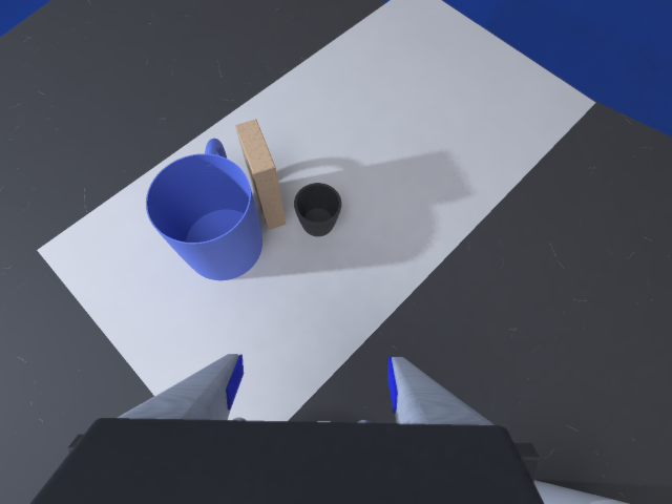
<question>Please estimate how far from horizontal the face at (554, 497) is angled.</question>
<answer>90°</answer>
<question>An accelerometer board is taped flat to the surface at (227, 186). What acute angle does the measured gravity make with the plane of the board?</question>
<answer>2°</answer>
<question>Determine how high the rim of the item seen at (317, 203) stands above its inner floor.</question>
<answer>3.7 cm</answer>
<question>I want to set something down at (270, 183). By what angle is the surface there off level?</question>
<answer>90°</answer>
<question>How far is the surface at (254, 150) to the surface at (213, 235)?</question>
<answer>11.9 cm</answer>
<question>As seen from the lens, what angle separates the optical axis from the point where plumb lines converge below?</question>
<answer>23°</answer>
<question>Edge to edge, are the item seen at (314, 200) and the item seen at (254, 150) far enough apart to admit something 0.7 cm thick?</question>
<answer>yes</answer>
